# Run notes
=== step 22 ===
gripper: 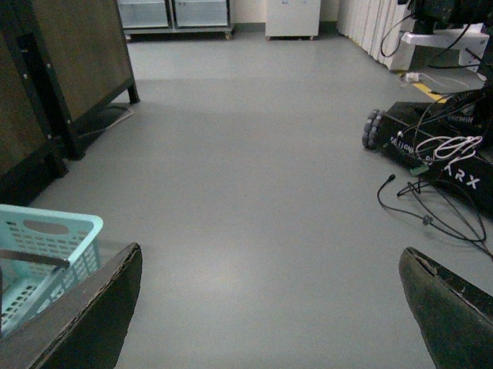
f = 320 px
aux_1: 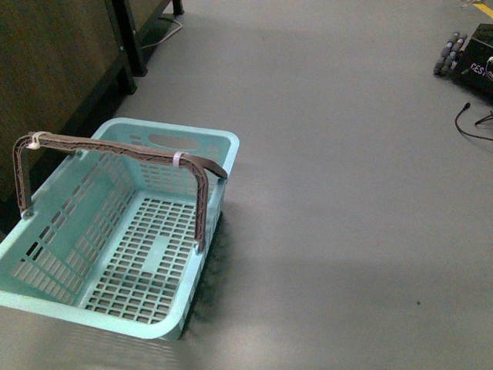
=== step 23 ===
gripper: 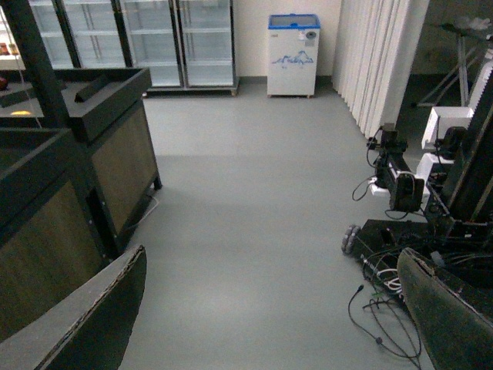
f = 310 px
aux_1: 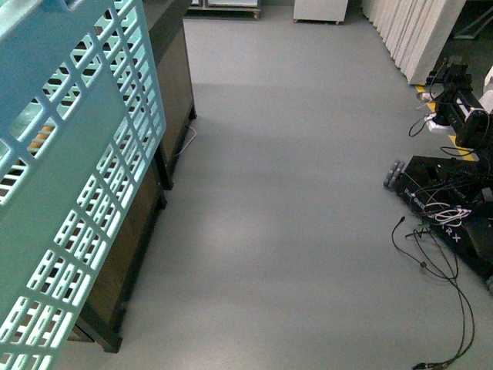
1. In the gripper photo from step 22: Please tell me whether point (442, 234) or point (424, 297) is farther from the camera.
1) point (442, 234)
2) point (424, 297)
1)
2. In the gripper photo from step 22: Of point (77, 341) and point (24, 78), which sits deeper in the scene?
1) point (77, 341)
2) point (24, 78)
2)
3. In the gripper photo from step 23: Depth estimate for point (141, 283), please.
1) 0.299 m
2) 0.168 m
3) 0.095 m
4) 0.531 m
3)
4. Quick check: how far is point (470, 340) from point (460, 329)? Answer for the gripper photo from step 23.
0.003 m
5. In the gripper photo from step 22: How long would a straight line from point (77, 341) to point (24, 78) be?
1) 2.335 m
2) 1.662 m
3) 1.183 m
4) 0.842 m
3)
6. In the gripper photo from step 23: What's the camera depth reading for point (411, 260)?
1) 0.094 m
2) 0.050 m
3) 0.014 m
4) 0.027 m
1)
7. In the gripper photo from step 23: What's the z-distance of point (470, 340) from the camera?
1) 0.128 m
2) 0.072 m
2)
